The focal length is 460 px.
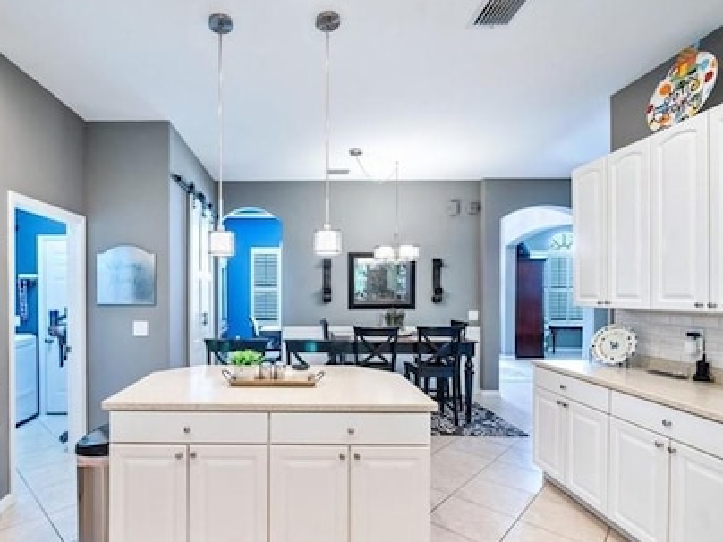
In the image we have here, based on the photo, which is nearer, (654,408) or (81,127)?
(654,408)

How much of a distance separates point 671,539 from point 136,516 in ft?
8.07

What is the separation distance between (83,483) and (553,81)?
3.87 m

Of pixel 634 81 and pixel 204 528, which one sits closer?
pixel 204 528

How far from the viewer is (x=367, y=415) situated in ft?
6.74

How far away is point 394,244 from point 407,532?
4642 millimetres

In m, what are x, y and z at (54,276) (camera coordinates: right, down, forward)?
(-3.20, 0.05, 4.38)

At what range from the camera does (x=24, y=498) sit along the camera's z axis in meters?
2.65

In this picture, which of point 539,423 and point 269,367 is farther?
point 539,423

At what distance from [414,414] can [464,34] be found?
214 cm

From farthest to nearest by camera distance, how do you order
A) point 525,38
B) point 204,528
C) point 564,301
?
point 564,301 > point 525,38 > point 204,528

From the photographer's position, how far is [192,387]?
88.8 inches

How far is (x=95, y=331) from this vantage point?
11.8 feet

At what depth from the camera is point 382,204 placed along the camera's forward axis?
6424mm

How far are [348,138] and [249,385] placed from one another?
9.56 feet

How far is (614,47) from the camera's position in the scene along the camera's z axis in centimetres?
314

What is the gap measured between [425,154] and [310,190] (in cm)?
172

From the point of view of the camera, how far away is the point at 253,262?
27.1 feet

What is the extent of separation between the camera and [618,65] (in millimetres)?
3389

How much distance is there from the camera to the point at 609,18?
2.82m

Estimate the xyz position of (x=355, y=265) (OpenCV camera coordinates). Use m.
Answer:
(-0.14, -0.06, 6.34)

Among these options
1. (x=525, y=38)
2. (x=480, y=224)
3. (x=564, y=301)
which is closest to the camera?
(x=525, y=38)

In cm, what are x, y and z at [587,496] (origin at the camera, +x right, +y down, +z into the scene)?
(130, 134, 288)
